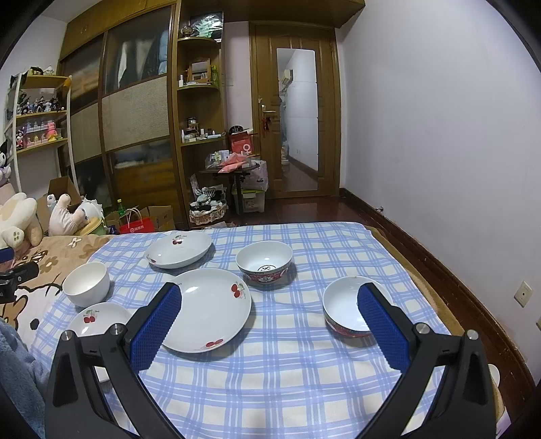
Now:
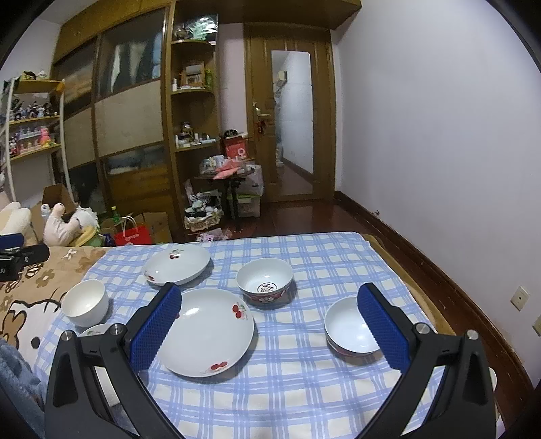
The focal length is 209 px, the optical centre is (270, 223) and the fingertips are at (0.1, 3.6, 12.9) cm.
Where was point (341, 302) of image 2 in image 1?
[341, 281]
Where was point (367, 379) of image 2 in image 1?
[366, 361]
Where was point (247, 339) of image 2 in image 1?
[243, 318]
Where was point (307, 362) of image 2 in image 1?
[305, 342]
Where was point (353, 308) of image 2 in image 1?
[352, 289]
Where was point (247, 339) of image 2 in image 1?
[244, 317]
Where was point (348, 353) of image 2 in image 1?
[347, 332]
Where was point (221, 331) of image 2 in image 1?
[219, 310]
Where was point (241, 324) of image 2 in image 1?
[239, 302]
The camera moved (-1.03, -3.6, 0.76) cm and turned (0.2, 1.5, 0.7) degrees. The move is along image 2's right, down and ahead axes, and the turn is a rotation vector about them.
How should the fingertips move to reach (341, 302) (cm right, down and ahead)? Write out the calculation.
Same point in image 1: (341, 281)
Lens distortion: too large to triangulate
Estimated depth ≈ 31.6 cm
Right of the camera ≈ 11.9 cm
Down from the camera ≈ 13.1 cm
From the fingertips = (right, down, depth) − fingertips = (11.9, 13.1, 31.6) − (0.1, 3.6, 12.9) = (11.8, 9.5, 18.7) cm
Is that point where the fingertips would close? no
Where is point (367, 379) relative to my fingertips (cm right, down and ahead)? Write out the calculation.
Same point in image 1: (366, 361)
Lens distortion: too large to triangulate
Estimated depth ≈ 21.8 cm
Right of the camera ≈ 14.2 cm
Down from the camera ≈ 22.8 cm
From the fingertips = (right, down, depth) − fingertips = (14.2, 22.8, 21.8) − (0.1, 3.6, 12.9) = (14.1, 19.2, 8.9) cm
Is that point where the fingertips would close? no
